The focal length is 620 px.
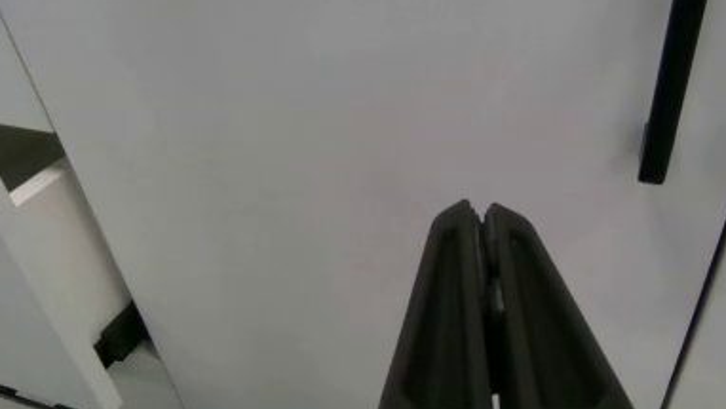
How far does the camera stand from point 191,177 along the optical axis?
1.132 feet

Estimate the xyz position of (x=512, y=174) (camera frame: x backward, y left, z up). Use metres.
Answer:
(-0.261, -0.065, 0.013)

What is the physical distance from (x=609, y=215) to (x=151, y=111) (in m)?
0.23

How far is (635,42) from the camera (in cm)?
21.1

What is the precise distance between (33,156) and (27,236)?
49 mm

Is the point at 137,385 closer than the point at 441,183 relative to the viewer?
No

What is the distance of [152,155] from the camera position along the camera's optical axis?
34.9 centimetres

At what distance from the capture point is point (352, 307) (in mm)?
357

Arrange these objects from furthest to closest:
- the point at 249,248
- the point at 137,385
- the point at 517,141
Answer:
the point at 137,385, the point at 249,248, the point at 517,141

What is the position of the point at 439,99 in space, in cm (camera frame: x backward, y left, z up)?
(-25.6, -3.3, 4.3)

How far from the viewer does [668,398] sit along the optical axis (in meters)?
0.30

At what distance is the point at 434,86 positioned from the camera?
0.25 m

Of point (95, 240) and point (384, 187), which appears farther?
point (95, 240)

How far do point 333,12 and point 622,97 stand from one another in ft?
0.39

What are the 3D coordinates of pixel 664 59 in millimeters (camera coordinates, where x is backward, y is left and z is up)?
(-199, -102, 49)

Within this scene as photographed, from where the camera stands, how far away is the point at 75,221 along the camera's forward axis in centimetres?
42.0

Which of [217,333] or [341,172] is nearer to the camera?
[341,172]

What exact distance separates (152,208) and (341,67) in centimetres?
16.8

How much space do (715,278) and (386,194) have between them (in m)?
0.15

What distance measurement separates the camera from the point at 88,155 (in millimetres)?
372

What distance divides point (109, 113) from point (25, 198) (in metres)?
0.10

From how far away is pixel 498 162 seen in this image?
0.26 metres

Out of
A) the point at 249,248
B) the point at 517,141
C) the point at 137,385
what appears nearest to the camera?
the point at 517,141
